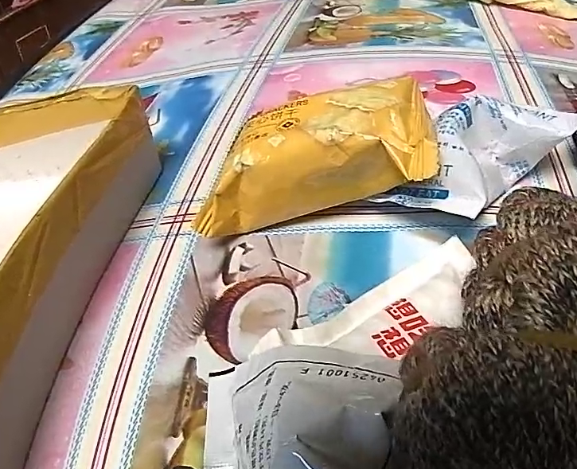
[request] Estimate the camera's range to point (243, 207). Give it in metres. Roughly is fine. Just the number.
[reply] 0.17
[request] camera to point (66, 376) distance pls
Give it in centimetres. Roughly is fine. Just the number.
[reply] 15
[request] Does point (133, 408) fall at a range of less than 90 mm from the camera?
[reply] No.
